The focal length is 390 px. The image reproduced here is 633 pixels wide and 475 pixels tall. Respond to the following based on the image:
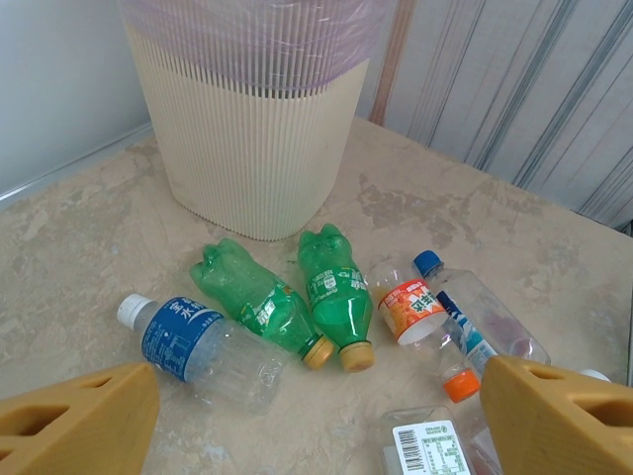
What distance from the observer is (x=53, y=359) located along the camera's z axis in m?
0.355

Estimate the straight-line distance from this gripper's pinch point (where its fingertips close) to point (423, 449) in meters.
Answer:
0.260

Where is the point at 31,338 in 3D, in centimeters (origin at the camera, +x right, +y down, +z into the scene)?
(-27.0, 10.0, 36.5)

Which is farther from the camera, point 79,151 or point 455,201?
point 79,151

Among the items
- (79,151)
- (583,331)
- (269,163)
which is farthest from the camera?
(79,151)

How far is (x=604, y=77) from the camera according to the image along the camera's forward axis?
545mm

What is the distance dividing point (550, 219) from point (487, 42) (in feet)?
0.963

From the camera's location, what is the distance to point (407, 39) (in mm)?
665

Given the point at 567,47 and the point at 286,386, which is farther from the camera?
the point at 567,47

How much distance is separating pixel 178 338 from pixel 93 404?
26.5 centimetres

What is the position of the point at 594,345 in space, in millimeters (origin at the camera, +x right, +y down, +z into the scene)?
(322, 126, 435)

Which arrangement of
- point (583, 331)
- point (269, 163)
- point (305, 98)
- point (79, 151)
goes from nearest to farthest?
point (305, 98) < point (269, 163) < point (583, 331) < point (79, 151)

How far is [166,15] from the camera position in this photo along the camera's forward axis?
30.6cm

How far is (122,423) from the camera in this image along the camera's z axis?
0.079 m

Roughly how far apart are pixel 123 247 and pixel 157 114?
16.1cm

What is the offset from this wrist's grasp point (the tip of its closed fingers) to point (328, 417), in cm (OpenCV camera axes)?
(1.4, 13.1, 25.4)

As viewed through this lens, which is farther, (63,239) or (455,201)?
(455,201)

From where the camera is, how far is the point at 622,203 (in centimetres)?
62.0

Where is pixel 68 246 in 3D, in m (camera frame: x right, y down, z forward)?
(-0.283, 0.014, 0.444)

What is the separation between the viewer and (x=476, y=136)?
2.274 ft

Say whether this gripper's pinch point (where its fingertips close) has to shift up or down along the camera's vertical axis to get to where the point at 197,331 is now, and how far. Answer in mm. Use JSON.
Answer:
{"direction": "down", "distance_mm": 47}

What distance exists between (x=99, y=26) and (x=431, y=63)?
53.3cm

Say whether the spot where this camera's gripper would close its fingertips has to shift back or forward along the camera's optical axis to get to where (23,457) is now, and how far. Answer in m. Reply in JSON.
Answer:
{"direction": "back", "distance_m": 0.038}

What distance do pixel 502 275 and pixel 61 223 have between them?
55.5cm

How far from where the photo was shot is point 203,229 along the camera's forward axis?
487 millimetres

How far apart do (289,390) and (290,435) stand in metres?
0.040

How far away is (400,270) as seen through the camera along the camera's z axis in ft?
1.432
